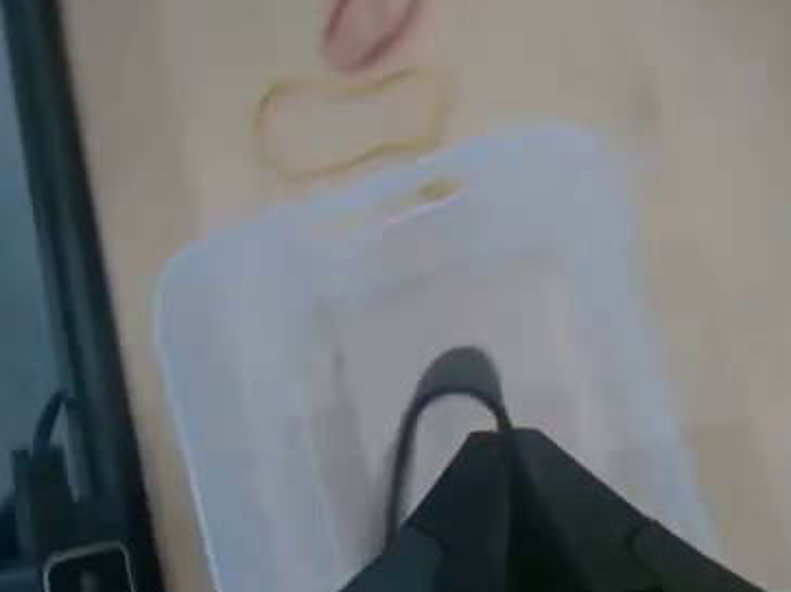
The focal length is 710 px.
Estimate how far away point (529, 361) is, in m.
0.26
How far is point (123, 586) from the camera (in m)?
0.27
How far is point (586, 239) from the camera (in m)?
0.26
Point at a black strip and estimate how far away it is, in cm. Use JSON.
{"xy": [64, 221], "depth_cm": 29.6}
